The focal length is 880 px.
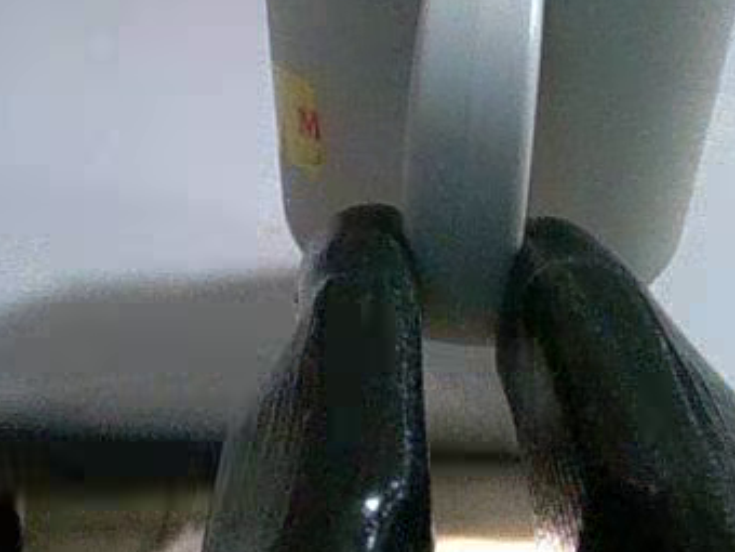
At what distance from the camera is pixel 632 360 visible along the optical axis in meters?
0.069

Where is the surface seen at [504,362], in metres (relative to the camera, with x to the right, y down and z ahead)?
(0.015, 0.009, 0.095)

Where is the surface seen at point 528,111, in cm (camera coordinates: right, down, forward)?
(1.6, -1.7, 8.7)

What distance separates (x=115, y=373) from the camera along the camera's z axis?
172 mm

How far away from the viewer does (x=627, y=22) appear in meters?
0.108

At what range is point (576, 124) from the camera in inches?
4.51

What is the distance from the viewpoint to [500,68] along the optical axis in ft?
0.281

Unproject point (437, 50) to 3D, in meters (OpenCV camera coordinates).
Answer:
(0.007, -0.023, 0.087)

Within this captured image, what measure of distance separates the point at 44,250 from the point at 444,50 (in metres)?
0.145

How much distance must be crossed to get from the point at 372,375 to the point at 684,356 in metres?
0.026

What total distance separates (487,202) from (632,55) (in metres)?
0.039

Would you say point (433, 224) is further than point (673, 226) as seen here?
No

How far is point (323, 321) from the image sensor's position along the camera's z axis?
3.02 inches

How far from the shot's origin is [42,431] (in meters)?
0.161

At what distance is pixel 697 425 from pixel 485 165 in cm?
3.3

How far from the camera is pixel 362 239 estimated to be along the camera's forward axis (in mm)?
92

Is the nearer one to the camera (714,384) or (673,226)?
(714,384)

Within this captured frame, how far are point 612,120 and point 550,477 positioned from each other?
0.061 m

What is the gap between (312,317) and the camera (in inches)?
3.09
